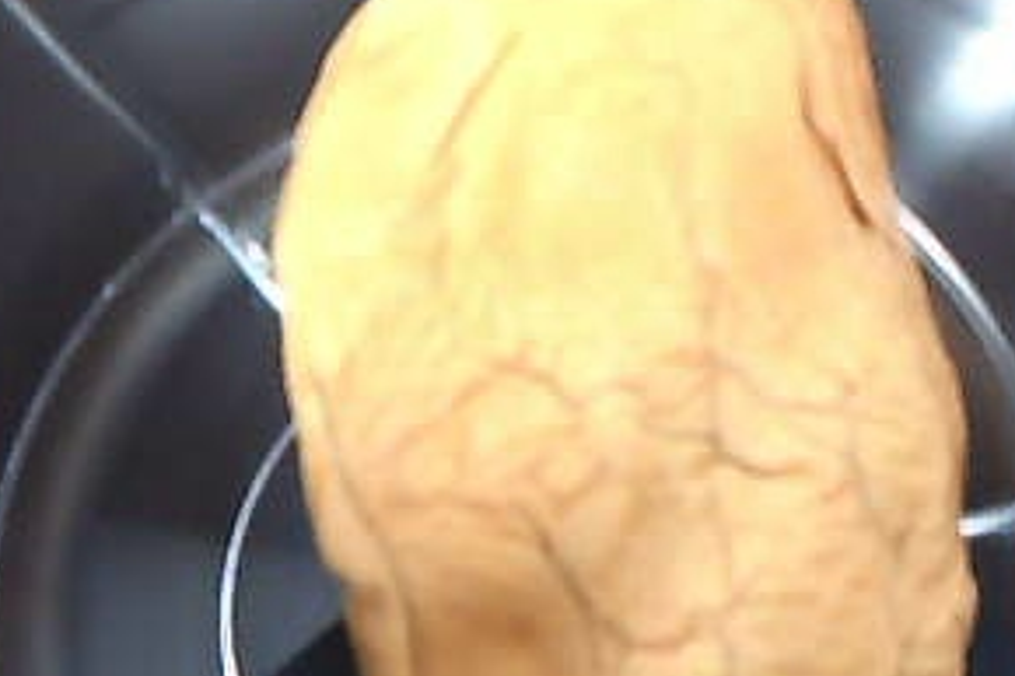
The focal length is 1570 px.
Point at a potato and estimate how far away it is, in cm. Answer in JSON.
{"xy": [624, 380], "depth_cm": 9.0}
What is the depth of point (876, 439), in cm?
9.8
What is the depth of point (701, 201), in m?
0.094
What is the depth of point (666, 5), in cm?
9.9
